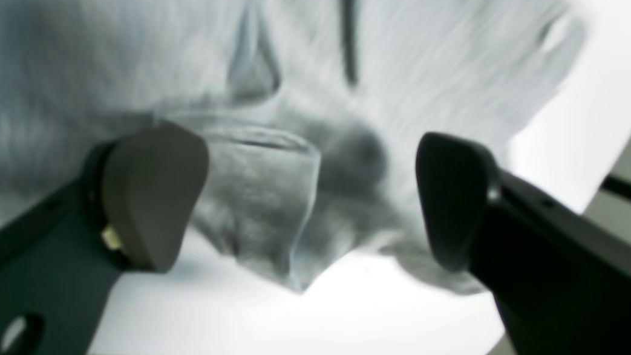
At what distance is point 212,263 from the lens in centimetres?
18.0

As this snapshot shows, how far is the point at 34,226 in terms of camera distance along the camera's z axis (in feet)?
0.191

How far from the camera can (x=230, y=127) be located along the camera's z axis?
0.146 meters

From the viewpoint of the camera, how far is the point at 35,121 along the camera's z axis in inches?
4.87

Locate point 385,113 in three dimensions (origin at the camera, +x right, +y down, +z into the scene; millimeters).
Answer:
(36, -33, 172)

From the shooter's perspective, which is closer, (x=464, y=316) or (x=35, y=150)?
(x=35, y=150)

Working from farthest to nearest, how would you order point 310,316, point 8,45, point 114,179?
point 310,316 > point 8,45 > point 114,179

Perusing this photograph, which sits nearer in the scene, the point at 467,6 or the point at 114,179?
the point at 114,179

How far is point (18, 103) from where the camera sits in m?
0.120

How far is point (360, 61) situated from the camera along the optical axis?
15.8cm

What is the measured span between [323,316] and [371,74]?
0.159 m

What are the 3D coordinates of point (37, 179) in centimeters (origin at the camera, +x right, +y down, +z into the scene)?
(-10.4, 0.1, 11.9)

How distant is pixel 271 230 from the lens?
170 mm

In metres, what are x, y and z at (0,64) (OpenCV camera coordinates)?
(-0.116, -0.042, 0.115)

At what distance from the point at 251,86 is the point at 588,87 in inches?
9.26

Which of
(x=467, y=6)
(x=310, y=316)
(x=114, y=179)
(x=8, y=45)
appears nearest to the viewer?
(x=114, y=179)

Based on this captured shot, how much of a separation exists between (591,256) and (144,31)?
150mm

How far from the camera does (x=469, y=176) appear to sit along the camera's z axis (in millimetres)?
77

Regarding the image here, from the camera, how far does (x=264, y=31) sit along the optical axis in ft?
0.449

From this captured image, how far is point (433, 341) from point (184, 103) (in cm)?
26.0

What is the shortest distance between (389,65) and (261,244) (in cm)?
11.2

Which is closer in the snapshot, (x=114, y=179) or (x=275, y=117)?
(x=114, y=179)

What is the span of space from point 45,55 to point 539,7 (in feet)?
0.764
